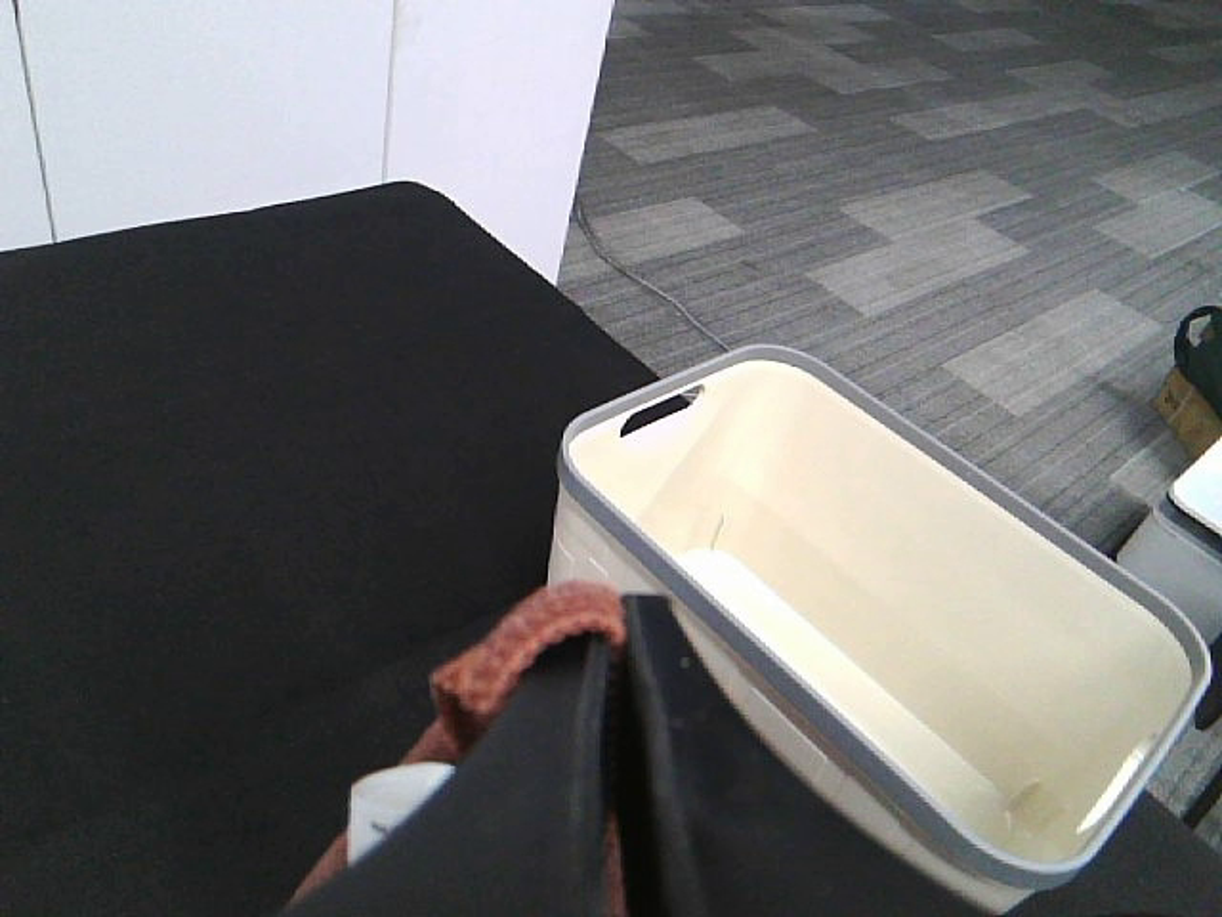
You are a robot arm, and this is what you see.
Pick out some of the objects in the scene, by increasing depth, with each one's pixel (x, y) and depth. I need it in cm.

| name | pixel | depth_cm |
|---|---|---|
| white plastic bin | [974, 686] | 67.8 |
| black bag | [1201, 363] | 241.4 |

